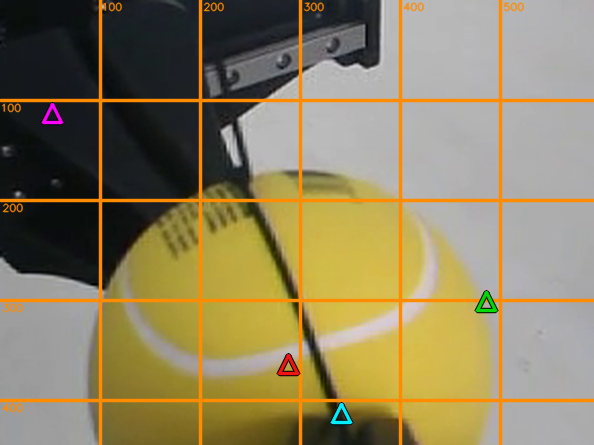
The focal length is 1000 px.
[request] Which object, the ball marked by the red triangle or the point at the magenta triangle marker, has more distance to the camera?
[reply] Probably the point at the magenta triangle marker.
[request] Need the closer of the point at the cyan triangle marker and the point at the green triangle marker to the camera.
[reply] It looks like the point at the cyan triangle marker is nearer.
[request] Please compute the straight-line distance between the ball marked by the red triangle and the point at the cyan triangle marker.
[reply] approx 0.8 cm
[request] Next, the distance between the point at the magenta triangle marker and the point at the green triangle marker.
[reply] Looks like 31.6 cm.
